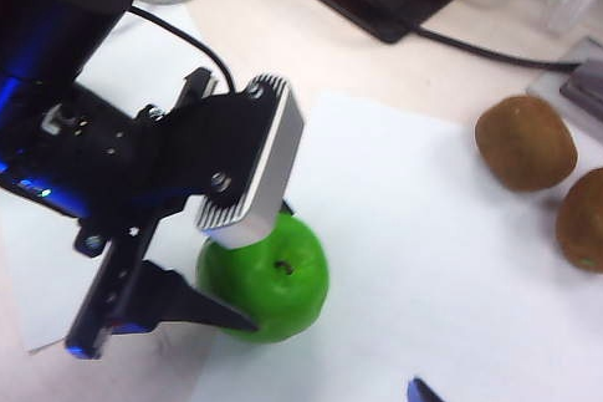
If a waterline drawn on the image rose steadily from its bottom edge, which of the kiwi near (522,138) or the green apple near (274,279) would it reach last? Answer: the kiwi
If the arm was aimed at the kiwi near (522,138) but stopped at the green apple near (274,279), on which side of its target did it miss, left or right? Answer: left
The green apple near (274,279) is not as close as the kiwi near (522,138) to which side edge of the photo, right or left? Answer: right
